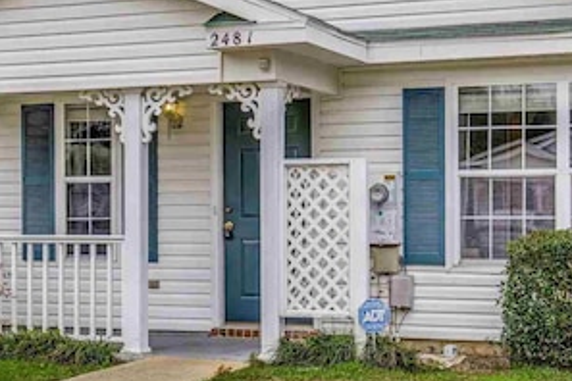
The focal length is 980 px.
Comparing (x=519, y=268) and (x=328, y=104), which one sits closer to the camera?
(x=519, y=268)

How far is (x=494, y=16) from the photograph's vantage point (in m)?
8.86

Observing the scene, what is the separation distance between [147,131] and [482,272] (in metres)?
3.08

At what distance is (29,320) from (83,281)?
101 cm

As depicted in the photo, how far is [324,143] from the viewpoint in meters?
9.01

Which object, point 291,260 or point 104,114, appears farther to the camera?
point 104,114

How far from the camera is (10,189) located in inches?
404

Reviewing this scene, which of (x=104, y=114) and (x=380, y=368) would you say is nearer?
(x=380, y=368)

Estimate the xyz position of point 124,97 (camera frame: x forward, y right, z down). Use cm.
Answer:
(838, -136, -78)

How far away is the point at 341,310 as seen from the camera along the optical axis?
796cm

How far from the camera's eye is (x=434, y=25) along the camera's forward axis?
8978 mm

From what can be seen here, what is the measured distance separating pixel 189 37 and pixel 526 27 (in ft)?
9.16

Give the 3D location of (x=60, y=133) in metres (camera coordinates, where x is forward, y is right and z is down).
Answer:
(9.95, -2.25, -0.56)

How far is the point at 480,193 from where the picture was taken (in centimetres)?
850

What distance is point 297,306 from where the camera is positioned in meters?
8.07

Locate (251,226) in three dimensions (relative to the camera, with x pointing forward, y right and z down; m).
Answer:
(9.48, -0.33, 0.35)

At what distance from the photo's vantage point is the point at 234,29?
7.66 metres

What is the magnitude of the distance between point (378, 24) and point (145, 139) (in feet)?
8.12

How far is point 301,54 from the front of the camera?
8.08 m

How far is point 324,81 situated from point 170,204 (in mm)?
2120

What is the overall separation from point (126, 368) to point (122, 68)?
2467 mm
